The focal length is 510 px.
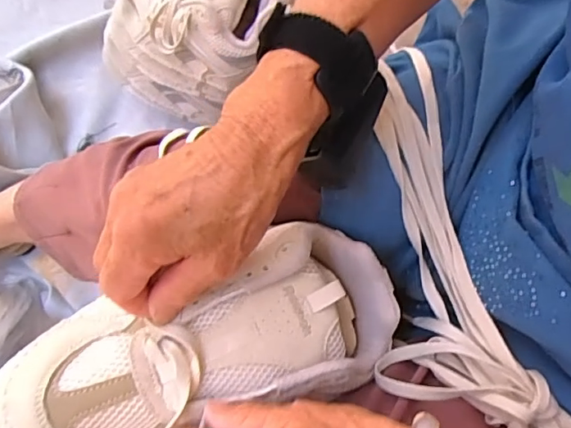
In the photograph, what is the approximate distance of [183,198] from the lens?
0.773ft

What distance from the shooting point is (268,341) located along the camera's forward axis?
283mm

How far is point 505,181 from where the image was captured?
303 millimetres

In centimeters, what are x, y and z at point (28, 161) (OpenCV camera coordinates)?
(-35.1, -7.1, 69.4)

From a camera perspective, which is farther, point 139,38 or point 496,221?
point 139,38

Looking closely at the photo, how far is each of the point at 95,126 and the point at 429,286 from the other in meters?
0.568

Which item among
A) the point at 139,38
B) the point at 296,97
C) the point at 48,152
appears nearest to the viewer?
the point at 296,97

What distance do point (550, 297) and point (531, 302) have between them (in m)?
0.011

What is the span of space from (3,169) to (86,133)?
13.5 centimetres

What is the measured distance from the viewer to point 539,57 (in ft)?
1.010

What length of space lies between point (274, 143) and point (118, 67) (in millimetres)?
533

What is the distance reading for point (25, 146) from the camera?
0.689 metres

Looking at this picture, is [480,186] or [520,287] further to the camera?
[480,186]

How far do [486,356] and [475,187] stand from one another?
0.105m

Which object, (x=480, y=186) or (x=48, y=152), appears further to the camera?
(x=48, y=152)

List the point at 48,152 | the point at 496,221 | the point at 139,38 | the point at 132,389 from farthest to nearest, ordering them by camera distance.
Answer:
1. the point at 48,152
2. the point at 139,38
3. the point at 496,221
4. the point at 132,389

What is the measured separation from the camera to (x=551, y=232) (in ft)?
0.918

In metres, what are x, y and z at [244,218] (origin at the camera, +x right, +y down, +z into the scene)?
(-0.020, 0.002, 0.242)

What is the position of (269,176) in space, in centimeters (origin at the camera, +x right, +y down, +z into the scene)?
(-0.8, -1.8, 24.3)

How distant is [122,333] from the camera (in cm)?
29.0

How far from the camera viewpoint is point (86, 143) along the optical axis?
0.730m

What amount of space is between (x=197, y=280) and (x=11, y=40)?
706 millimetres

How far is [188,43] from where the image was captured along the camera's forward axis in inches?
21.61
